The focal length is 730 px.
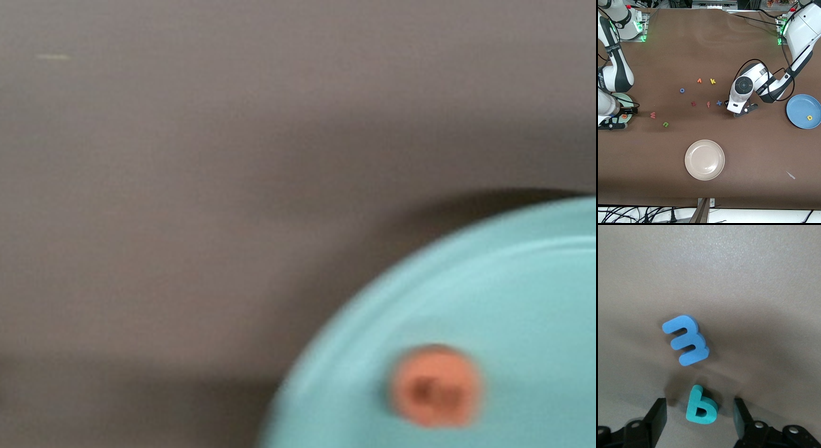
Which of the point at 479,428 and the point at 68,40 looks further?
the point at 479,428

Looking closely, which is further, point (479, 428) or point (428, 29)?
point (479, 428)

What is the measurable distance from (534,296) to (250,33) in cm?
11.1

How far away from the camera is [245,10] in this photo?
0.200 m

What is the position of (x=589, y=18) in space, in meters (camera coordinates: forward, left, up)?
(0.199, -0.080, 0.057)

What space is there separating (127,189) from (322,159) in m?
0.057

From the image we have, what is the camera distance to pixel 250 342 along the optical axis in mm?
225

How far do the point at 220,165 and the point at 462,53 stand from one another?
7.4cm

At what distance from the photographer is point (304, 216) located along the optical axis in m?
0.214

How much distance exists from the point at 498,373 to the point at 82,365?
0.420 feet

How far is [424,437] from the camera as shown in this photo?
0.225 metres

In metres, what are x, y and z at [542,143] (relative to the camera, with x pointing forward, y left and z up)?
(0.208, -0.070, 0.023)

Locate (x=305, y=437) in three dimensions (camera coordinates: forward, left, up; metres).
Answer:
(0.216, -0.002, -0.064)

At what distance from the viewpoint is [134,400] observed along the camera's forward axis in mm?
230

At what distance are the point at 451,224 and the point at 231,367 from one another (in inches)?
3.16

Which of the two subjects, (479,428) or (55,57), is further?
(479,428)

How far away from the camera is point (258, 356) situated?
22.6cm

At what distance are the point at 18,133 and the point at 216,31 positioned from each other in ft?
0.207

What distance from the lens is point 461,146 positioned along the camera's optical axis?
0.684 ft

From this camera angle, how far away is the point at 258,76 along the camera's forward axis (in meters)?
0.204

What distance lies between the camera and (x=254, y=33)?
201 mm
